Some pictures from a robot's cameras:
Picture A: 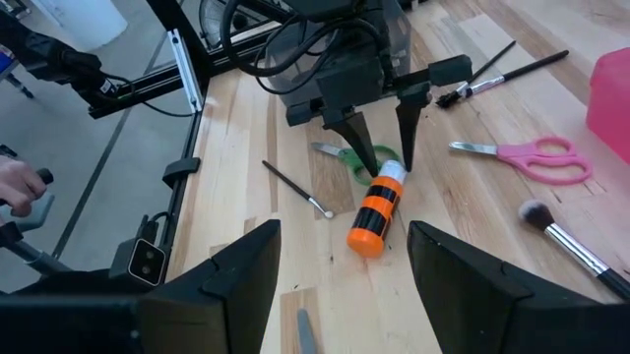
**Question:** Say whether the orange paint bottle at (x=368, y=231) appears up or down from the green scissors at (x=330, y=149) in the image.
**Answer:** Down

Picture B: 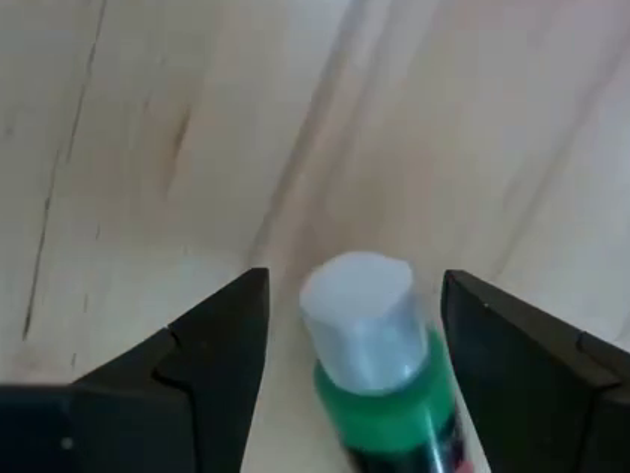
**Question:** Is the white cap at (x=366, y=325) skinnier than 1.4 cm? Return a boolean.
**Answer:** False

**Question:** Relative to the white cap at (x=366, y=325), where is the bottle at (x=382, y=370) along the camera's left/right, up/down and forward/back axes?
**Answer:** Right by 0.4 cm, then down by 1.1 cm, then forward by 0.3 cm

